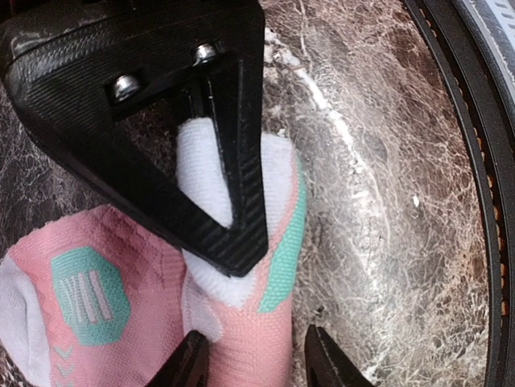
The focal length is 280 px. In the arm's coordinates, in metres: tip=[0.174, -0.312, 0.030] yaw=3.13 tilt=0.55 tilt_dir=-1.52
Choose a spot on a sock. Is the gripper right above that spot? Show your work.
Sock: pixel (242, 314)
Going straight down, the gripper lands at: (257, 341)
Offset right in the picture ≈ -0.004 m
Offset up in the picture ≈ 0.015 m
Picture right, in the arm's axes = (cos(yaw), sin(yaw)) = (cos(3.13), sin(3.13)) = (-1.000, 0.012)
Picture up, in the arm's axes = (-sin(yaw), cos(yaw)) = (-0.012, -1.000)
Move = offset right * picture right + offset up * picture up = -0.004 * (-1.000, 0.012) + 0.015 * (-0.012, -1.000) = (0.004, -0.015) m
New position = tip + move = (0.174, -0.312) + (0.004, -0.015) = (0.178, -0.327) m
Distance to move = sqrt(0.004^2 + (-0.015)^2) = 0.016 m
Lined up (within 0.02 m)? 0.016 < 0.02, so yes
